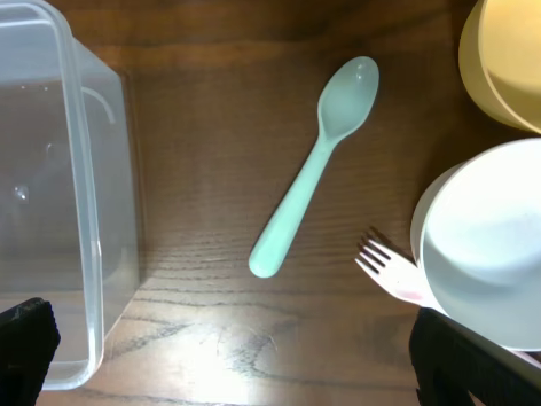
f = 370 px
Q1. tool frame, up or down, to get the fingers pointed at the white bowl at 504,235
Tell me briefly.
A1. It's down.

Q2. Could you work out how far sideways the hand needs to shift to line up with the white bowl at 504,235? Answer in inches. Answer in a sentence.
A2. Measured left/right from the fingertips, the white bowl at 504,235 sits 7.3 in right.

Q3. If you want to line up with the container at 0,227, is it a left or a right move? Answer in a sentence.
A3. For alignment with the container at 0,227, the direction of travel is left.

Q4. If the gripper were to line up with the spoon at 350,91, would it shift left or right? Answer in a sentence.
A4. Aligning the TCP with the spoon at 350,91 requires a shift to the right.

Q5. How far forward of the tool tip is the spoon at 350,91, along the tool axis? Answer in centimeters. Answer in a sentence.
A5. The fingertips would draw level with the spoon at 350,91 after a forward move of 17.6 cm.

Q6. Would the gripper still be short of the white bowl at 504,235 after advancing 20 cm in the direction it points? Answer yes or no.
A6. No.

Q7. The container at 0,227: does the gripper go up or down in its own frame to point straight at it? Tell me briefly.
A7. Move down.

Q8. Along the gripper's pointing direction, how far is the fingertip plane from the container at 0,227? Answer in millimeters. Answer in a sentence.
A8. Counting only the direction the gripper points, the container at 0,227 is ahead of the jaw tips by 174 mm.

